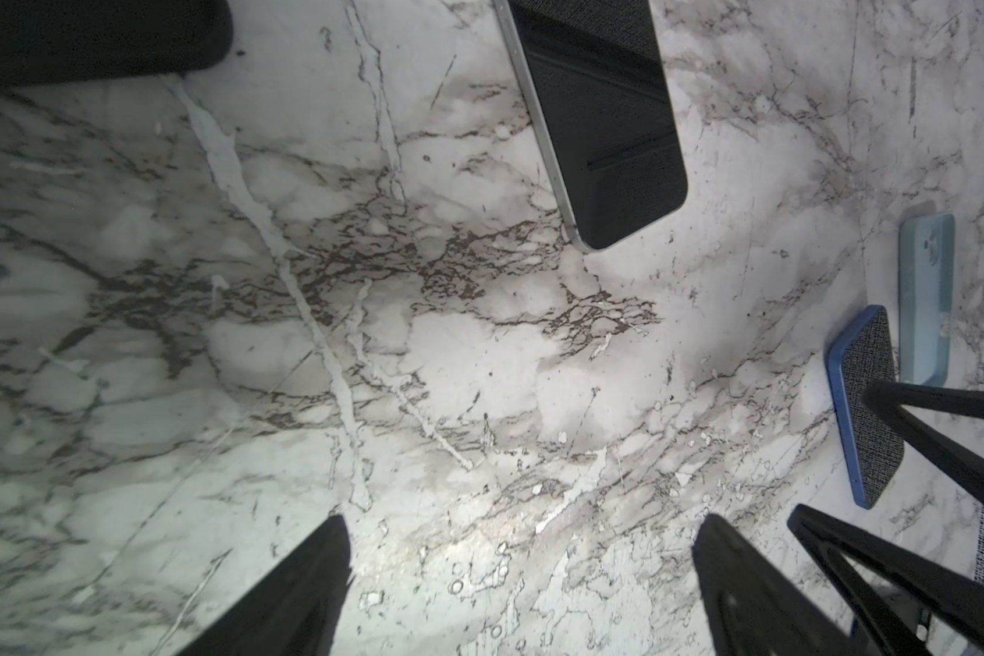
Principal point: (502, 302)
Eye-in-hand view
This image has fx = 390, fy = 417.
Question: What is the position of the silver-edged phone relative to the gripper's fingertip point, as x, y, z in inches with camera axes x right, y down, z forward?
Answer: (1.3, -5.2, 2.8)

